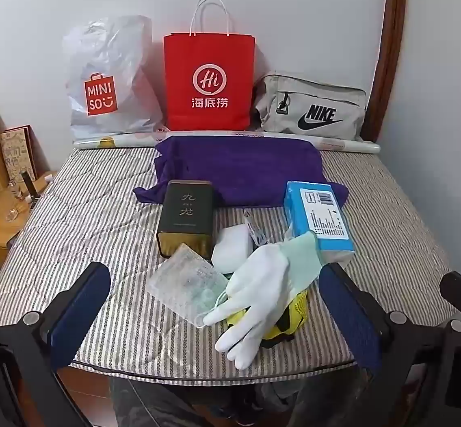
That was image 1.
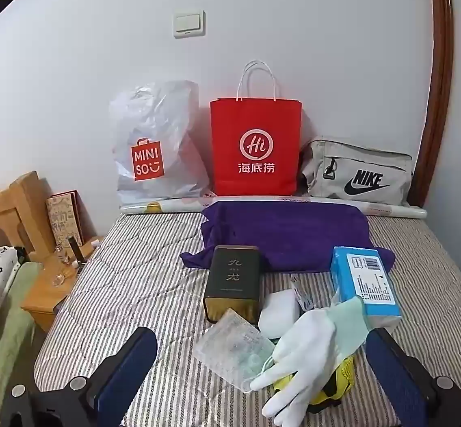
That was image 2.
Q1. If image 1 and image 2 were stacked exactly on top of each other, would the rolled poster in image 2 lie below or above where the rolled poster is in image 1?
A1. below

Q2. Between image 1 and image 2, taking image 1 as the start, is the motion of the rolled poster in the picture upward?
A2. no

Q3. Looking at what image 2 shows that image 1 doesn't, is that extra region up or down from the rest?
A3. up

